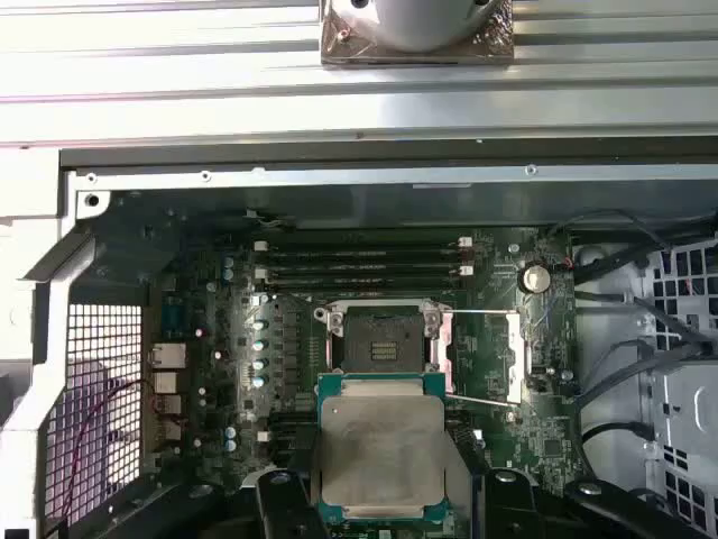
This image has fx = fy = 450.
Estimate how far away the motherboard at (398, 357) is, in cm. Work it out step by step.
Real size ≈ 30.0 cm
Opposite edges: (155, 356), (576, 359)
Size in the image = sqrt((576 - 155)^2 + (359 - 356)^2) = 421 px
Distance from the camera = focal length * real size / size in the image = 450 * 30.0 / 421 = 32.1 cm
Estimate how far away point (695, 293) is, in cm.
29.2
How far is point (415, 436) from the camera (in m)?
0.155
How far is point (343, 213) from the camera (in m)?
0.294
